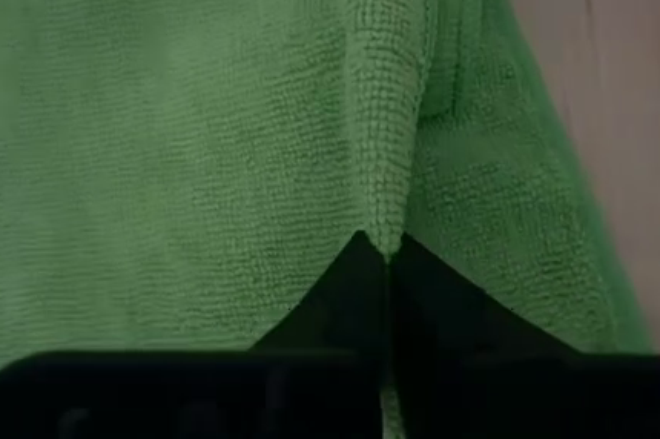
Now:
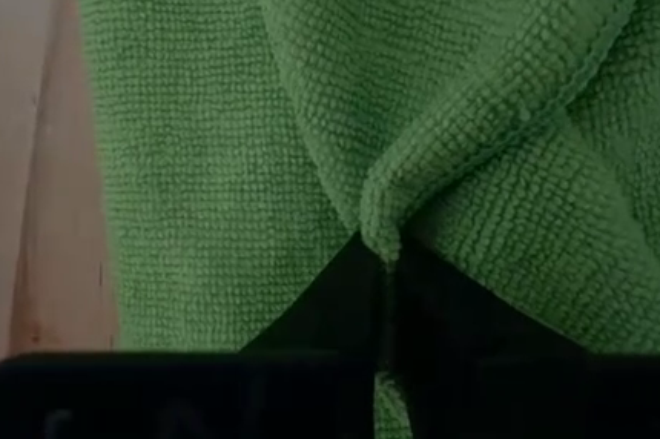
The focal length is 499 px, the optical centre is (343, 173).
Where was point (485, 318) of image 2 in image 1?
on the gripper
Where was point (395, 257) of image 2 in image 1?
on the gripper
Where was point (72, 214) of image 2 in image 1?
out of view
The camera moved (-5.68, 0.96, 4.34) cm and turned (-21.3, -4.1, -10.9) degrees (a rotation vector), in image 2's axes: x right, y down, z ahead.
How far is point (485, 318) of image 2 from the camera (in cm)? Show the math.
Match in image 1: it moves with the camera, so can't triangulate
Depth by eye ~ 6.7 cm
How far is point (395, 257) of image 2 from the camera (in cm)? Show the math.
Match in image 1: it moves with the camera, so can't triangulate
Depth by eye ~ 9.2 cm
